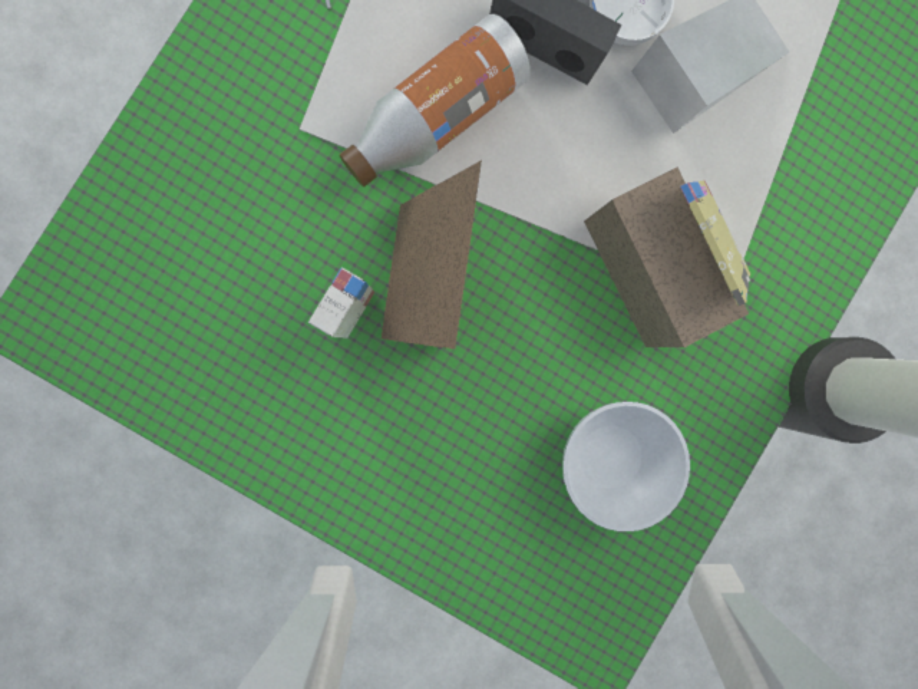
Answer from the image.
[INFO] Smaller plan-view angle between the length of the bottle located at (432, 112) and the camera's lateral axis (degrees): 39
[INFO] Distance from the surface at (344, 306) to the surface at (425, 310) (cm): 5.5
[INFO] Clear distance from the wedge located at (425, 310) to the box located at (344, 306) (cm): 1.0
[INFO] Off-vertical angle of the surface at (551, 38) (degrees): 0
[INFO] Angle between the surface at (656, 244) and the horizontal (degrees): 0
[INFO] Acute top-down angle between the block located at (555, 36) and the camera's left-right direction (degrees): 26
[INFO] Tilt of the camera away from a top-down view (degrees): 4
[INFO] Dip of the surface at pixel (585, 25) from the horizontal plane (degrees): 0
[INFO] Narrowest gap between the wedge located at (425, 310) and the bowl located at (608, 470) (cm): 11.7
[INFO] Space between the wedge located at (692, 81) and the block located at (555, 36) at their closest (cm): 2.8
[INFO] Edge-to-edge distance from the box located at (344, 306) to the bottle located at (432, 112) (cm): 6.9
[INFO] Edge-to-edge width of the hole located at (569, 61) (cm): 2.6
